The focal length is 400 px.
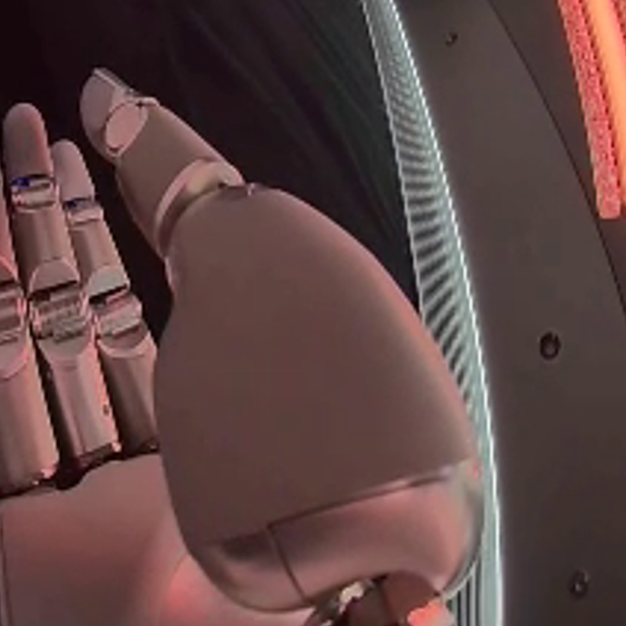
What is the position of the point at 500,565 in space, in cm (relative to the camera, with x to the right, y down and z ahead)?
(59.9, 62.2, 113.6)

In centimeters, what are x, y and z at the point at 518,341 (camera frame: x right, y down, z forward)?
(69.2, 9.4, 130.1)

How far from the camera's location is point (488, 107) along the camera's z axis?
1573mm

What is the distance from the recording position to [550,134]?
1369 mm

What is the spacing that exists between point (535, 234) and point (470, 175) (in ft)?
1.14

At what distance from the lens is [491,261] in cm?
142.4

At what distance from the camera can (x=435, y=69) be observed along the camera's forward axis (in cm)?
180.8

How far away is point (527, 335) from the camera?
128.5cm

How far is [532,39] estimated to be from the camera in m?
1.49

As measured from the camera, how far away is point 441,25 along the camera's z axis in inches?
73.04

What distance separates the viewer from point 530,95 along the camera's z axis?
1457 millimetres

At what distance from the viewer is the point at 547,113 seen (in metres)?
1.39

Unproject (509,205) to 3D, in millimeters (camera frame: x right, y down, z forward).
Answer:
(748, -287, 1425)
